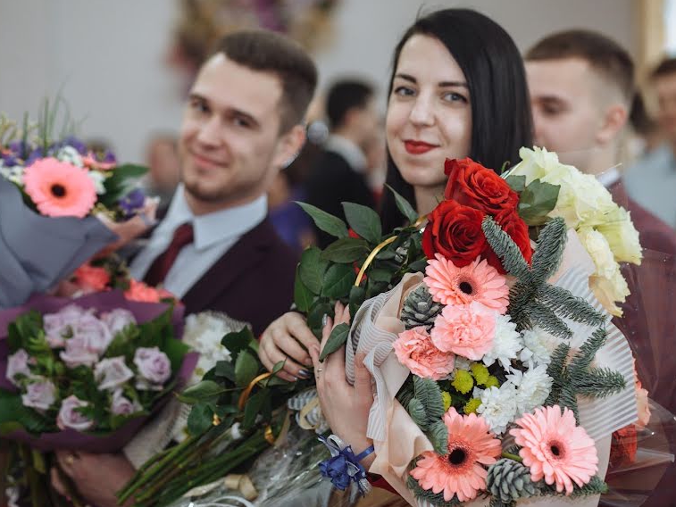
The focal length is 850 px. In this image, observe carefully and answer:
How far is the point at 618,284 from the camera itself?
1306 millimetres

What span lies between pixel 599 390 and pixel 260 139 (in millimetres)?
1314

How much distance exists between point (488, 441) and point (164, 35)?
6665 millimetres

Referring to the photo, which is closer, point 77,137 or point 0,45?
point 77,137

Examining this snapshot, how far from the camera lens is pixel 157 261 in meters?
2.26

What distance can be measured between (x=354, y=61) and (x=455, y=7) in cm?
574

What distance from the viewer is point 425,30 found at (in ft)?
5.57

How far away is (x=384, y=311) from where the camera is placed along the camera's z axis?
1.26 metres

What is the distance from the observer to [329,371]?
132 centimetres

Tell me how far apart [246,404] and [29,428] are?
0.52 metres

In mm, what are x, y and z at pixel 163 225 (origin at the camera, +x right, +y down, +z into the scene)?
(-490, -79, 2399)

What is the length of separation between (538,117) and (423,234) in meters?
1.26

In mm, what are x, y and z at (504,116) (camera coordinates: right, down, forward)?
(323, -265, 1653)

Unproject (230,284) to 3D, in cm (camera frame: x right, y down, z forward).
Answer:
(-26, 8, 211)

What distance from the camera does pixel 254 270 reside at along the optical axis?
214cm

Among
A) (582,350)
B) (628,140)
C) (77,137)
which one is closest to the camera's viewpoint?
(582,350)

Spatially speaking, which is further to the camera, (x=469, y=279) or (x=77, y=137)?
(x=77, y=137)

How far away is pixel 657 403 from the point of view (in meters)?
1.35

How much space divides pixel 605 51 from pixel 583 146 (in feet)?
1.07

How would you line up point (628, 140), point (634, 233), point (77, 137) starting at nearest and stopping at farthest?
point (634, 233) < point (77, 137) < point (628, 140)

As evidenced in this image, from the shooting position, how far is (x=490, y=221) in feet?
3.93

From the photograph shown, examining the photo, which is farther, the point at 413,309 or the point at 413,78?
the point at 413,78

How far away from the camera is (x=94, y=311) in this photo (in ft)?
5.90
